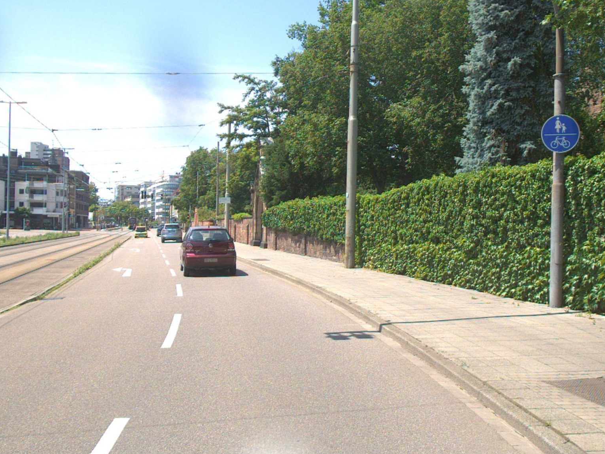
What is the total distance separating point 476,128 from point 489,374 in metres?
10.9

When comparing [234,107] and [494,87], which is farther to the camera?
[234,107]

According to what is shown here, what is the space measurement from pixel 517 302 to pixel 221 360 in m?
6.59

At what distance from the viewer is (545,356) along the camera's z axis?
22.9 feet

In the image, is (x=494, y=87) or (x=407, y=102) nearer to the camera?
(x=494, y=87)

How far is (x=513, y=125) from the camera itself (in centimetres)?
1575

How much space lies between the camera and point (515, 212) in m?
12.2

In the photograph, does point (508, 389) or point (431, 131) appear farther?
point (431, 131)

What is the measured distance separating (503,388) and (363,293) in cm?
774

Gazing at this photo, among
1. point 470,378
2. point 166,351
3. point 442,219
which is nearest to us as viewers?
point 470,378

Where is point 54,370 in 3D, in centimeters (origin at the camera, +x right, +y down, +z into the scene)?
(-267, 147, 688)

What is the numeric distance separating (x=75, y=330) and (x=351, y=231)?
12.6 metres

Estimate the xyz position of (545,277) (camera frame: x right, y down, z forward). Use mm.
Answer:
(4287, 851, 11320)

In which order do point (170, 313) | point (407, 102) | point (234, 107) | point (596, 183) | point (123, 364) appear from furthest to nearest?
1. point (234, 107)
2. point (407, 102)
3. point (170, 313)
4. point (596, 183)
5. point (123, 364)

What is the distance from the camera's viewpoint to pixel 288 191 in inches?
1392

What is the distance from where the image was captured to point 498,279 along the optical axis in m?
12.9

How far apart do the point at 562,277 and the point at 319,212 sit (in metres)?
15.5

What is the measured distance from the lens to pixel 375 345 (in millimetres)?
8232

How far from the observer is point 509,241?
41.4 ft

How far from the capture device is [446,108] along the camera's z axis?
2933 cm

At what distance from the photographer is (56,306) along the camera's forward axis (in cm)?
1259

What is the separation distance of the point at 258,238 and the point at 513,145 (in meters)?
28.1

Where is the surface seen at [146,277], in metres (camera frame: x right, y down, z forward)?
(-4.78, 1.47, 19.54)
